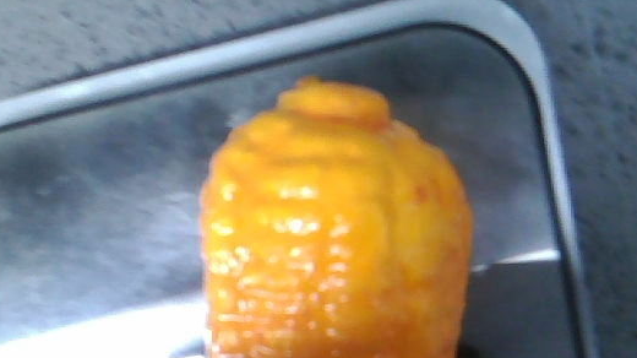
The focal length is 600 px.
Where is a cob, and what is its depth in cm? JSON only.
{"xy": [337, 218], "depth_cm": 8.5}
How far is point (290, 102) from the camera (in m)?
0.095
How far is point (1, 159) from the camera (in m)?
0.137
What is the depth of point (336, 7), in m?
0.134
